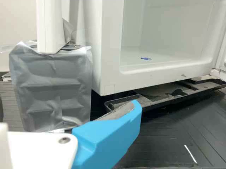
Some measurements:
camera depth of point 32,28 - 81.9 cm
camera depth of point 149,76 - 27.9 cm
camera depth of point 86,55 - 19.6 cm
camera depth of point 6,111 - 27.3 cm
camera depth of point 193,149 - 19.7 cm
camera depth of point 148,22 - 52.4 cm
